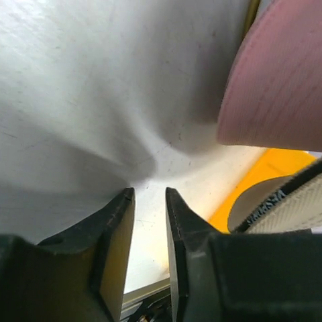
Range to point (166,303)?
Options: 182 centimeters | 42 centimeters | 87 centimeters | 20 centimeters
42 centimeters

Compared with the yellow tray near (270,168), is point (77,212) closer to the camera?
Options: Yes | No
Yes

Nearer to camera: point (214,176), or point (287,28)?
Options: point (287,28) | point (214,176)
point (287,28)

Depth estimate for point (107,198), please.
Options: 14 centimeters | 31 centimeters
14 centimeters

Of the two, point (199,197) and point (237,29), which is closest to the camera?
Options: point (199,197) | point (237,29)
point (237,29)

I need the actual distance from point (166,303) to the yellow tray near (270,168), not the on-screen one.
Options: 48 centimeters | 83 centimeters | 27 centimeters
27 centimeters

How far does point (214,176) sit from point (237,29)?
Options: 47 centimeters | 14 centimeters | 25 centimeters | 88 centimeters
14 centimeters

